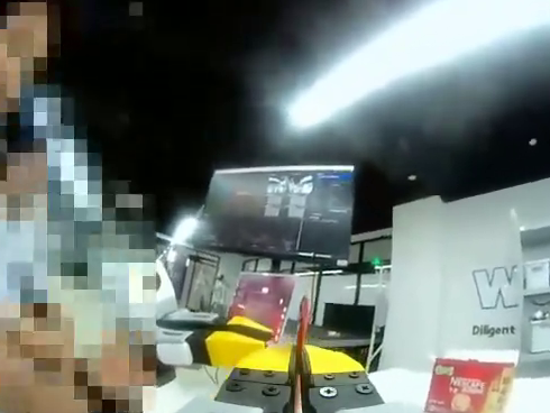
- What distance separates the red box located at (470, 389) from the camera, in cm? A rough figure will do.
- Approximately 28 cm.
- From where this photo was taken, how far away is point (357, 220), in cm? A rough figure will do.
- Approximately 370 cm.
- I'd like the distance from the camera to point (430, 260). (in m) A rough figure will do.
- Approximately 2.28 m.
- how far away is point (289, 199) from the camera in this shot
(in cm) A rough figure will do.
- Approximately 84 cm.
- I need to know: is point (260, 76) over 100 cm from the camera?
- Yes.
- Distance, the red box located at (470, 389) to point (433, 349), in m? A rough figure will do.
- Approximately 2.27 m.
